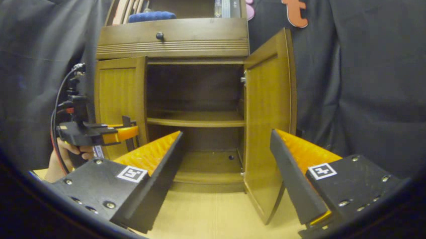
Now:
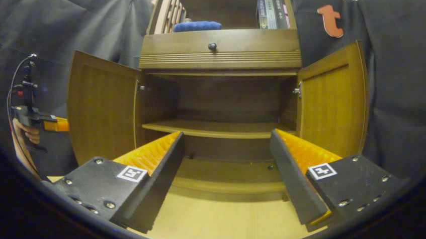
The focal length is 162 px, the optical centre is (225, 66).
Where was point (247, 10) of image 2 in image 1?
[206, 0]
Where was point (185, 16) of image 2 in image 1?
[147, 7]
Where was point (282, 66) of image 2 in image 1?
[228, 55]
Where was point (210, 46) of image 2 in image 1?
[158, 36]
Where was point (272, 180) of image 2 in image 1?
[232, 170]
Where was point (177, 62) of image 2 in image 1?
[129, 52]
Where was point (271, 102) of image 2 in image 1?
[229, 91]
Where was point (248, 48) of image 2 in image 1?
[195, 37]
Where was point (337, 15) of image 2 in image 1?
[302, 6]
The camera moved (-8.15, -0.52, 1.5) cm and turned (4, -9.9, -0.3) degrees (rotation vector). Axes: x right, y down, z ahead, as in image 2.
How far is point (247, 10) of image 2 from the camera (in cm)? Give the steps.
Same point in image 1: (206, 0)
Lens distortion: too large to triangulate
Estimated depth ≈ 97.0 cm
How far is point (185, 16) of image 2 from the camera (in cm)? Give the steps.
Same point in image 1: (147, 7)
Lens distortion: too large to triangulate
Estimated depth ≈ 99.5 cm
